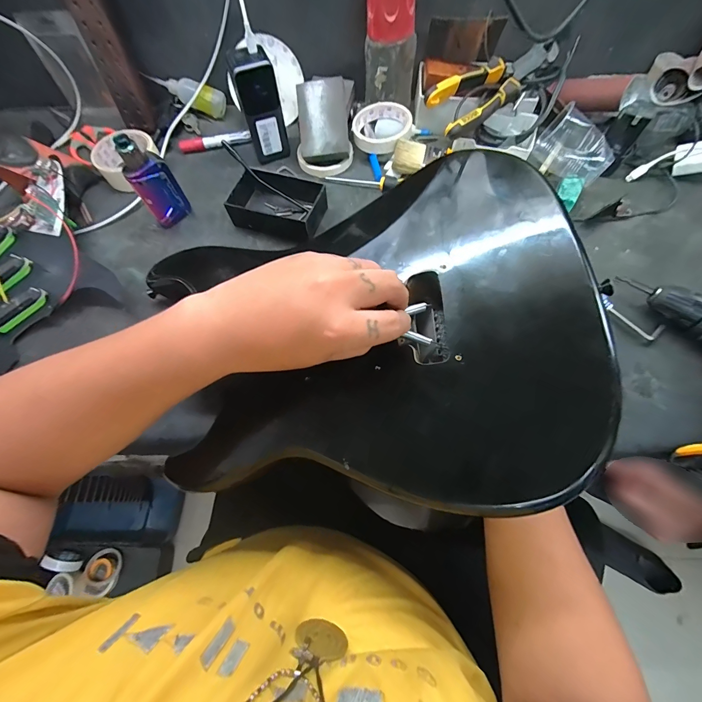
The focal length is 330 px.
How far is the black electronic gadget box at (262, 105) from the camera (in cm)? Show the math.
Edge pixels: (244, 48), (278, 160)
Actual size ≈ 16.9 cm
Size in the image = √((278 - 244)² + (160 - 48)²) = 117 px
Depth = focal length × actual size / size in the image = 330 × 16.9 / 117 = 47.7 cm
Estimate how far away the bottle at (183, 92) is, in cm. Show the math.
Edge pixels: (142, 74), (224, 116)
Actual size ≈ 15.6 cm
Size in the image = √((224 - 142)² + (116 - 74)²) = 92 px
Depth = focal length × actual size / size in the image = 330 × 15.6 / 92 = 56.0 cm
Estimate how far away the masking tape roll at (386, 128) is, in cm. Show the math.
Edge pixels: (351, 124), (412, 124)
Actual size ≈ 9.5 cm
Size in the image = 412 - 351 = 61 px
Depth = focal length × actual size / size in the image = 330 × 9.5 / 61 = 51.4 cm
